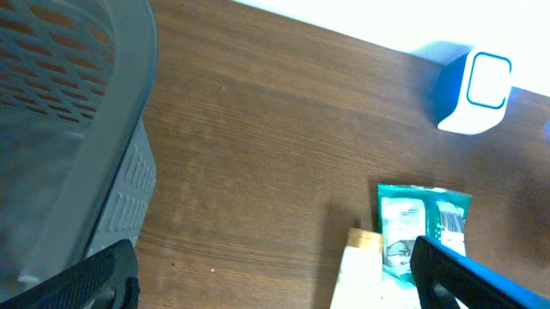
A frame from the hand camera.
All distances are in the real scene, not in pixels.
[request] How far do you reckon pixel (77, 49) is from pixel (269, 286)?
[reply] roughly 33.9 cm
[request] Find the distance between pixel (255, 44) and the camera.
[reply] roughly 47.2 cm
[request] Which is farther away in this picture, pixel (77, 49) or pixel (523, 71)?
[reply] pixel (523, 71)
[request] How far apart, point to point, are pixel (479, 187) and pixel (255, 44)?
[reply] roughly 46.6 cm
